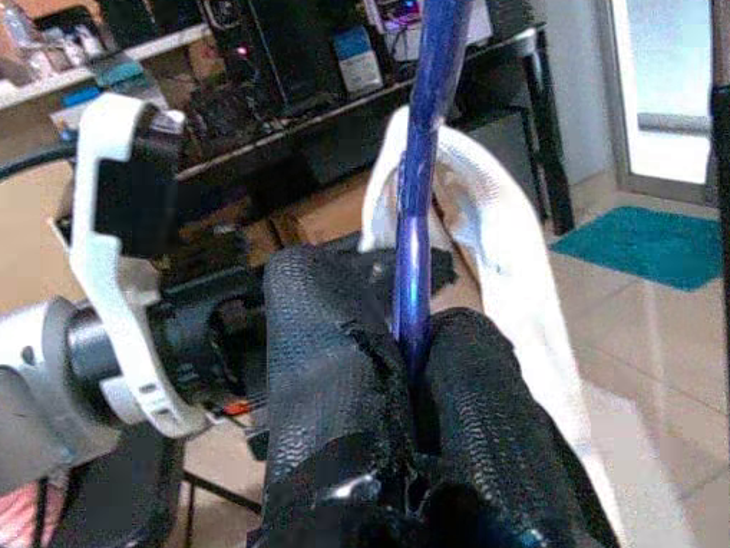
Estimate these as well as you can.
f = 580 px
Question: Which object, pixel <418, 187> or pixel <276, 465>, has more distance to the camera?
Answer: Pixel <418, 187>

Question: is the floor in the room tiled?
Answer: yes, the floor has light-coloured tiles.

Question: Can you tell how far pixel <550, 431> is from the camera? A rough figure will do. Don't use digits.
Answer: Sixty-four millimetres

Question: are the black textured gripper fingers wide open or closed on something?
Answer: closed on something

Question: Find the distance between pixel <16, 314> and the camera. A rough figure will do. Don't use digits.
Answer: Two hundred seven millimetres

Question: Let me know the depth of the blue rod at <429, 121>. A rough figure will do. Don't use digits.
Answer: Seventy-nine millimetres

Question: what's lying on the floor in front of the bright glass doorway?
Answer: a teal mat is on the floor in front of the doorway.

